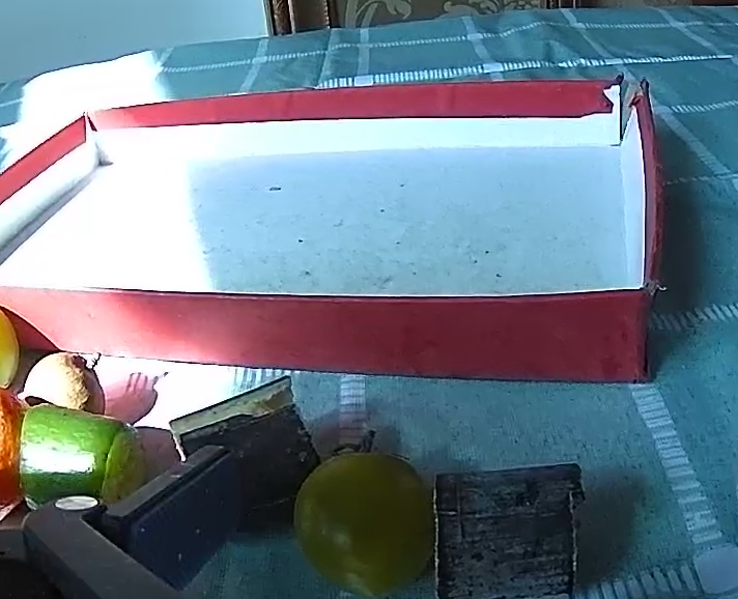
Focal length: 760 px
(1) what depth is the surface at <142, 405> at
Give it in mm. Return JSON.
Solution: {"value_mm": 258}
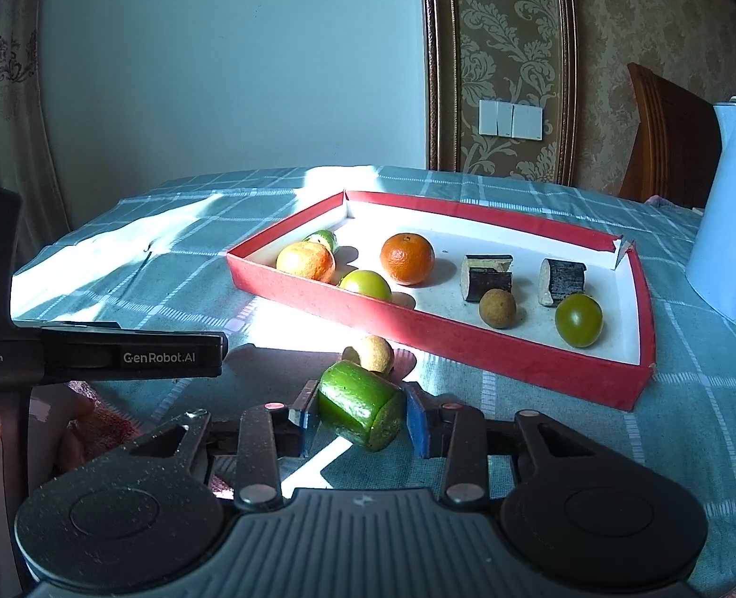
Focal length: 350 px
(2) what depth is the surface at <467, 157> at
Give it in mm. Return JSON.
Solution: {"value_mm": 802}
